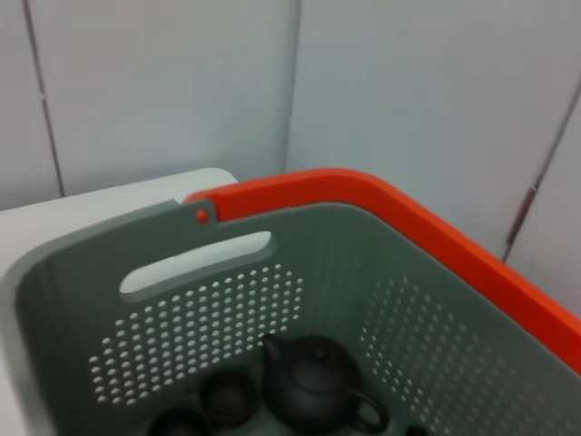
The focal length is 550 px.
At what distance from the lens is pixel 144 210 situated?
0.33 m

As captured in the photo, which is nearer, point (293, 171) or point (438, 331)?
point (438, 331)

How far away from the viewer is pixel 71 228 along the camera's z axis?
1.960 ft

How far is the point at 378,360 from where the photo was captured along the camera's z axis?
453 mm

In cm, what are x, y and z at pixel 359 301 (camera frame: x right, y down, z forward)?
(5.1, 6.5, 45.1)

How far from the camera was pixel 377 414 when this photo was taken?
17.67 inches

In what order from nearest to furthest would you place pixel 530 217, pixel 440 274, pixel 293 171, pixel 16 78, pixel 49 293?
pixel 49 293, pixel 440 274, pixel 530 217, pixel 16 78, pixel 293 171

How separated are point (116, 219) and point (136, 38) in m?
0.34

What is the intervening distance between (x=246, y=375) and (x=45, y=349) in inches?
7.06

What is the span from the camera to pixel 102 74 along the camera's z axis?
60.1cm

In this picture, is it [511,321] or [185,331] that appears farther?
[185,331]

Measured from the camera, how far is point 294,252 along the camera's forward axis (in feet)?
1.36

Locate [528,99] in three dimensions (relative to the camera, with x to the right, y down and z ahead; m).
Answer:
(0.177, -0.093, 0.423)

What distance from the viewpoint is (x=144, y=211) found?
33.2cm

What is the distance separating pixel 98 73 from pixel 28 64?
0.07m

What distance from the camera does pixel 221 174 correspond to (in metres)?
0.72

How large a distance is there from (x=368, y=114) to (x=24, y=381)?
17.63 inches

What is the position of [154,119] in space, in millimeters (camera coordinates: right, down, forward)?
(-170, -123, 664)

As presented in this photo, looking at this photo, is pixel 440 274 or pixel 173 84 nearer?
pixel 440 274

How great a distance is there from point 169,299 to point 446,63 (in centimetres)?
30.7

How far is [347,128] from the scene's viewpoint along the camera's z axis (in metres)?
0.64

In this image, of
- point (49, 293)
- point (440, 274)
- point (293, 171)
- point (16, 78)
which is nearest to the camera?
point (49, 293)

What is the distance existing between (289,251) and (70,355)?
162 mm
